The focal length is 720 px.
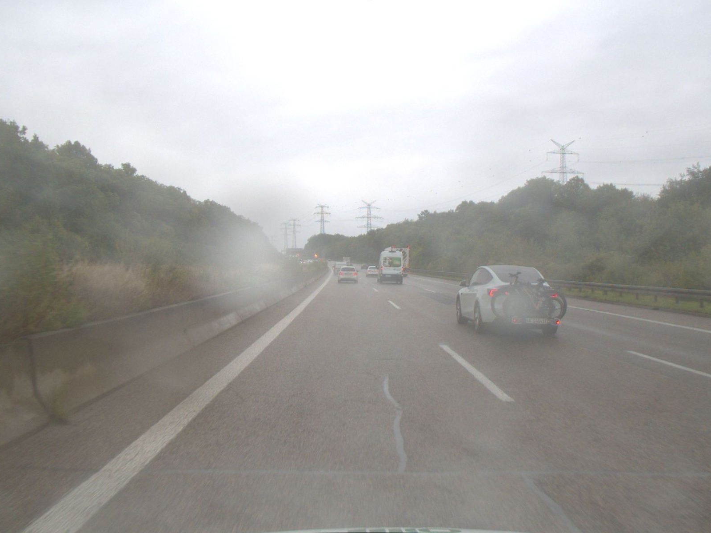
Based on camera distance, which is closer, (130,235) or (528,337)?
(130,235)

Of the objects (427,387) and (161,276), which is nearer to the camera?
(427,387)

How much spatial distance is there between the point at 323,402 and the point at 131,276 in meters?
4.64

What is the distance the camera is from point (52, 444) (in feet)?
20.2

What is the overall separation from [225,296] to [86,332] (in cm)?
875

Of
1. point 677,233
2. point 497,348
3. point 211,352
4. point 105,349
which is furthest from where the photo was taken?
point 677,233

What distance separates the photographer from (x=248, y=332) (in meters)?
16.7

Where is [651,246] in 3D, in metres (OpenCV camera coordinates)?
(18.75, -1.19, 45.18)

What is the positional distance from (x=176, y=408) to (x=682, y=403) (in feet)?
19.4

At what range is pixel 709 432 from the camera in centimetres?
696

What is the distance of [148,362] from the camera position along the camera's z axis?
10.00 meters

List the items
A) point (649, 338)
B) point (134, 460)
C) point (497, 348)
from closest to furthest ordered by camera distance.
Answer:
point (134, 460) < point (497, 348) < point (649, 338)

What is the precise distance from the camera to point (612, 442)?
21.6 feet

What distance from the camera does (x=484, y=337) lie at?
15.2m

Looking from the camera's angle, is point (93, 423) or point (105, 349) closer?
point (93, 423)

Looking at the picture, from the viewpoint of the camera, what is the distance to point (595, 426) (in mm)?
7213

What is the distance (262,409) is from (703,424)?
458cm

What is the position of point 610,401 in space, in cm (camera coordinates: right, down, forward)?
(303, 153, 850)

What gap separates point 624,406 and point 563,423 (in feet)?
4.68

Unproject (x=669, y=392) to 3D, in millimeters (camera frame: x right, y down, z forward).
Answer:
(4035, 1543, 9163)

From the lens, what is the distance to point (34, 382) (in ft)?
22.0

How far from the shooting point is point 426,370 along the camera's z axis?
1090cm

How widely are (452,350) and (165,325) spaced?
215 inches
